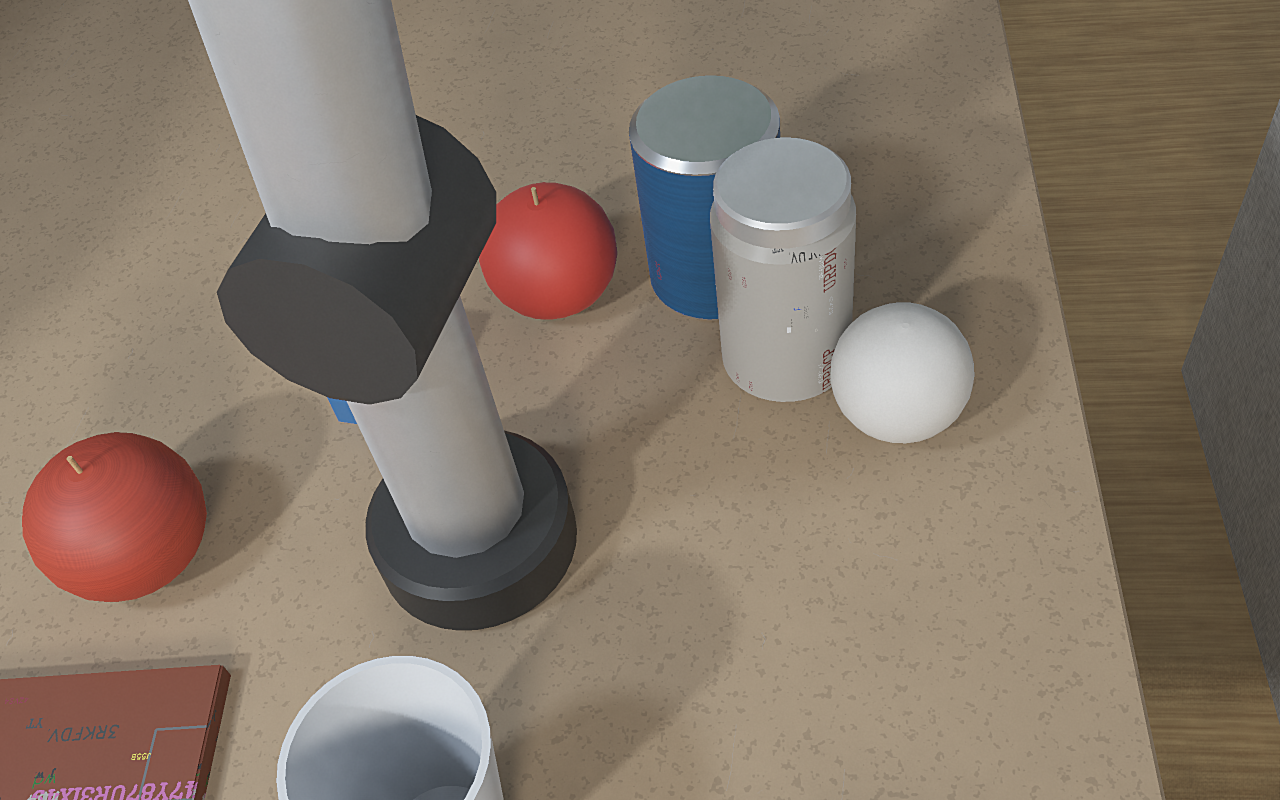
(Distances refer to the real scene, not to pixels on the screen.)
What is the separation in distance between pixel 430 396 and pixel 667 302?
228 millimetres

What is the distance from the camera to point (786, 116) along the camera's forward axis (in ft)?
2.486

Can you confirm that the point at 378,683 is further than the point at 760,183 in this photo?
No

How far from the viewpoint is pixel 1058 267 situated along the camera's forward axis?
1.642 metres

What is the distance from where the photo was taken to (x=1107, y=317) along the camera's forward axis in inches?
62.15

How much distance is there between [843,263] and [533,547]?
0.189 metres

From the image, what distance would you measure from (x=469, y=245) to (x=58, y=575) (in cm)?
26.5

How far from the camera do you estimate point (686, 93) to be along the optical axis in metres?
0.606

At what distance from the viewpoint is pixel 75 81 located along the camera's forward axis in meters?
0.869

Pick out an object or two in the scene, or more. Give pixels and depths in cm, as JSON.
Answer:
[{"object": "can", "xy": [684, 174], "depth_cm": 57.5}]

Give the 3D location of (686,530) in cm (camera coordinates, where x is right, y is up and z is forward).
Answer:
(2.2, -6.2, 57.6)

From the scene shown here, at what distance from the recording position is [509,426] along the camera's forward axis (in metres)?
0.627

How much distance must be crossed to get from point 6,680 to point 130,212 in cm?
33.0

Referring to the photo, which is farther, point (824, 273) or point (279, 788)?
point (824, 273)

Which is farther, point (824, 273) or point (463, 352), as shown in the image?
point (824, 273)

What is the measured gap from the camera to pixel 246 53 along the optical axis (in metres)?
0.333

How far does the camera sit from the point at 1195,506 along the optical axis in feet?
4.562

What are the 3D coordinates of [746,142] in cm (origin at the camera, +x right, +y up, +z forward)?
(5.1, 12.2, 57.8)
